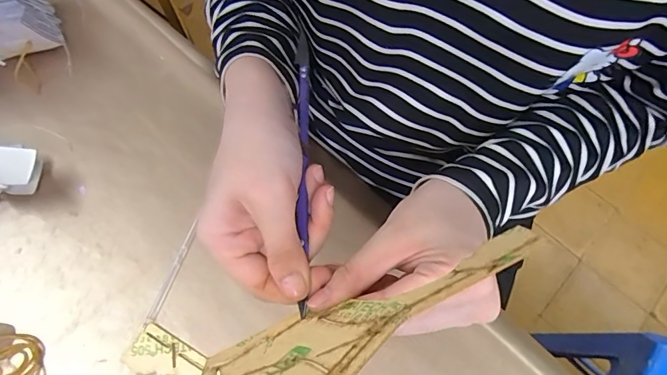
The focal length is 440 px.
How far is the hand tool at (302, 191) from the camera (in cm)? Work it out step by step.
Opposite edges: (302, 29), (302, 318)
Real span parallel to the image plane ≈ 17.6 cm
Span in the image = 318 − 29 = 289 px
Distance = focal length × real span ÷ span in the image = 440 × 17.6 ÷ 289 = 26.8 cm
